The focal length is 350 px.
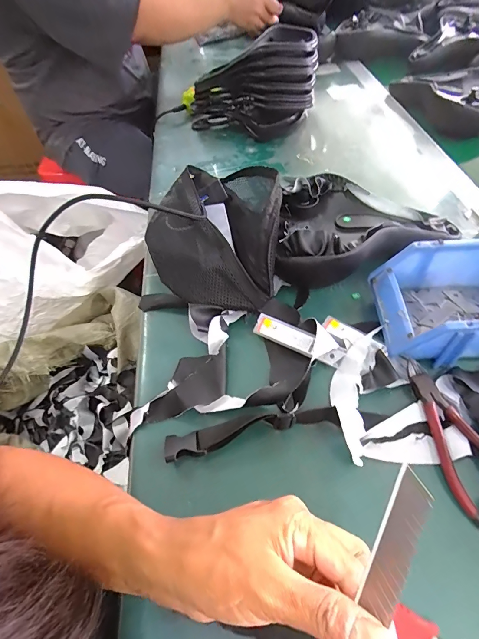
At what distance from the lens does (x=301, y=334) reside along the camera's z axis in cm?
39.5

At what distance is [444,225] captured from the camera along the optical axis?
45.6 cm

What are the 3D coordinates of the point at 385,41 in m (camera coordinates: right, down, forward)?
(0.397, -0.758, 0.942)

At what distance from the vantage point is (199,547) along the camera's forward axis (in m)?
0.183

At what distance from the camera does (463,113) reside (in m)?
0.660

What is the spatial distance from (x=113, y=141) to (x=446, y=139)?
0.858 m

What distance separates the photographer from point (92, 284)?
83.4 centimetres

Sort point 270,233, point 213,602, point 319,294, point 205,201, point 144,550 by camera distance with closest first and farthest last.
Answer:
point 213,602 < point 144,550 < point 270,233 < point 319,294 < point 205,201

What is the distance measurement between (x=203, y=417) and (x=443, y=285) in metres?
0.333

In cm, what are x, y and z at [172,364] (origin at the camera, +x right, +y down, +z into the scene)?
(-8.3, 5.5, 42.5)

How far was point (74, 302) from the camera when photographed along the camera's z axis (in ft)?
2.902

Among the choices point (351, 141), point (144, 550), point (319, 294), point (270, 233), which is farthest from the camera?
point (351, 141)

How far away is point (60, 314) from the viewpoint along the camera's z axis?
0.891 m

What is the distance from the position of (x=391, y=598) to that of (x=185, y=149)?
0.755 meters

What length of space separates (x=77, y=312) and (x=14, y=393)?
24.4cm

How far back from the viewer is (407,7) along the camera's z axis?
113.6 cm

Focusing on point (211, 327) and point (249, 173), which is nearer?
point (211, 327)

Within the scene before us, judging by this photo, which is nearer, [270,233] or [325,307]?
[270,233]

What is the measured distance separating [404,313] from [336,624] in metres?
0.293

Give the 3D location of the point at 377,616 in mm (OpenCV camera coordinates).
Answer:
(63, 136, 159)

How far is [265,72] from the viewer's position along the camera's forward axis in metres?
0.665

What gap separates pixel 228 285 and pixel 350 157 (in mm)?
400

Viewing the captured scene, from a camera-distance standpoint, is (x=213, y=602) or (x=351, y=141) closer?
(x=213, y=602)
